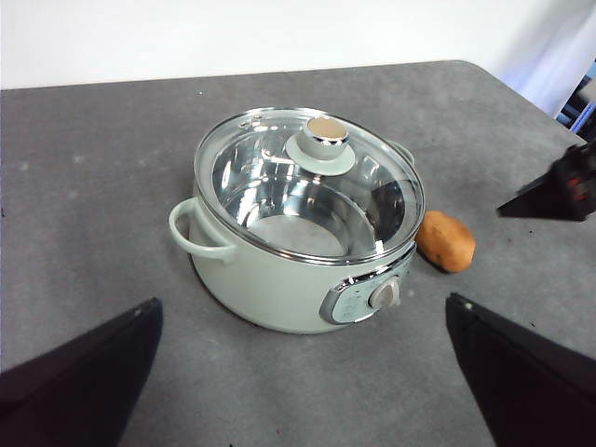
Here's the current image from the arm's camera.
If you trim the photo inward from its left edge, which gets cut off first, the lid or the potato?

The lid

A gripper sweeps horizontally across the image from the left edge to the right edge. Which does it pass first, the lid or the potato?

The lid

